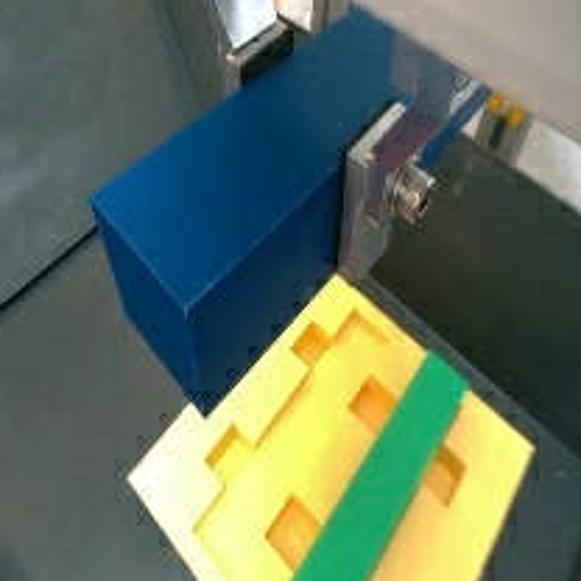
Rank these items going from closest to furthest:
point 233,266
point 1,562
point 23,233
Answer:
point 233,266, point 1,562, point 23,233

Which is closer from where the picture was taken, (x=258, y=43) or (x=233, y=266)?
(x=233, y=266)

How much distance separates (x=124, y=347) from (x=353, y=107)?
0.369 m

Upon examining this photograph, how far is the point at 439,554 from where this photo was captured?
0.311 metres

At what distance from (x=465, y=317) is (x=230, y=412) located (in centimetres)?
24.2

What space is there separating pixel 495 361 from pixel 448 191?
5.36 inches

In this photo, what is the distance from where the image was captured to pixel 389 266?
0.476 m

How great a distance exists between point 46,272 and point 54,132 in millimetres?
118

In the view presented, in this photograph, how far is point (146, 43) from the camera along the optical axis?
0.544m

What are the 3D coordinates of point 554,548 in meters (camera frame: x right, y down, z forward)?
(0.224, 0.165, 0.366)

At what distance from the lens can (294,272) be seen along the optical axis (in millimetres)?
128

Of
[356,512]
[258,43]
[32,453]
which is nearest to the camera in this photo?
[258,43]

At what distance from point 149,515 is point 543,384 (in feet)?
1.199

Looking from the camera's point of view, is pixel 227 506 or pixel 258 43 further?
pixel 227 506

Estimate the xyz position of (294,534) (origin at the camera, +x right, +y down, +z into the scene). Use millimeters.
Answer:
(3, 139, 327)

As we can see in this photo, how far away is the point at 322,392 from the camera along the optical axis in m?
0.374

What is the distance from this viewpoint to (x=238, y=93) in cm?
13.9

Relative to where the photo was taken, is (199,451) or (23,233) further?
(23,233)

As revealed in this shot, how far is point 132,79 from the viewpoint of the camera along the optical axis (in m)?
0.534

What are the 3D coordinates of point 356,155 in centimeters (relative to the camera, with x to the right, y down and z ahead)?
(1.8, -2.8, 12.2)

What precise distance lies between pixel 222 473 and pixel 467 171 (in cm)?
28.3

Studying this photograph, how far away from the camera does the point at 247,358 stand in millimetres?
128

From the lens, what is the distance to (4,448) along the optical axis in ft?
1.281
